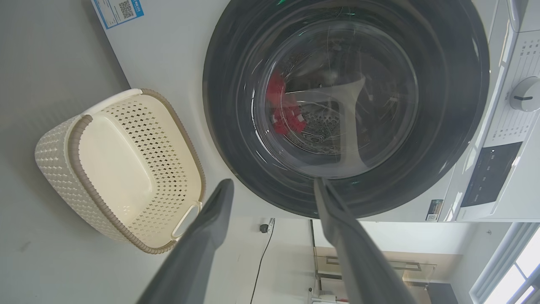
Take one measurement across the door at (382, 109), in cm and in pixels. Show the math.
Real span ≈ 46.4 cm
Endpoints: (205, 109), (483, 109)
Apparent span = 483 - 205 = 278 px
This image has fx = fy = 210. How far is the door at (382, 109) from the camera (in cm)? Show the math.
Depth = focal length × real span / apparent span = 210 × 46.4 / 278 = 35.1 cm
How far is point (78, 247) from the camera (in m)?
0.40
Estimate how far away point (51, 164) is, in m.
0.27
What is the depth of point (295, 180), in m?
0.47
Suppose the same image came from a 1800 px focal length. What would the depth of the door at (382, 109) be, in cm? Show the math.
Depth = focal length × real span / apparent span = 1800 × 46.4 / 278 = 300.4 cm
